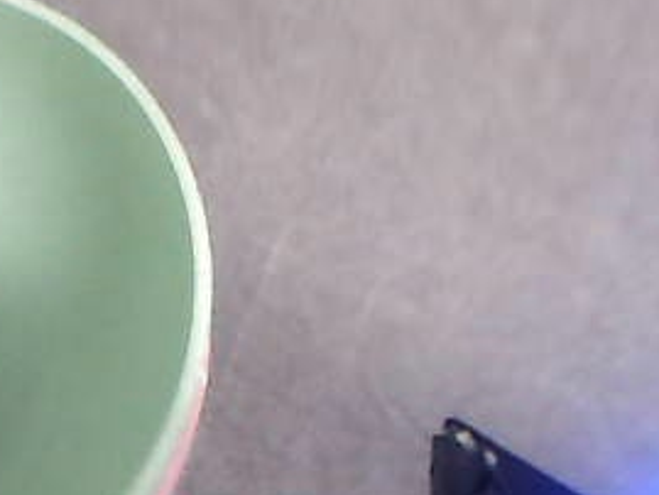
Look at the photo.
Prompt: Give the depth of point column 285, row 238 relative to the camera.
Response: 0.336 m

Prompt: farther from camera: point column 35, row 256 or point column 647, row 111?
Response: Point column 647, row 111

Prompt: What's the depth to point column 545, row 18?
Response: 0.380 m

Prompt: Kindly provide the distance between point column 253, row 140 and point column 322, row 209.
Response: 0.030 m

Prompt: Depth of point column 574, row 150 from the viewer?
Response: 0.366 m

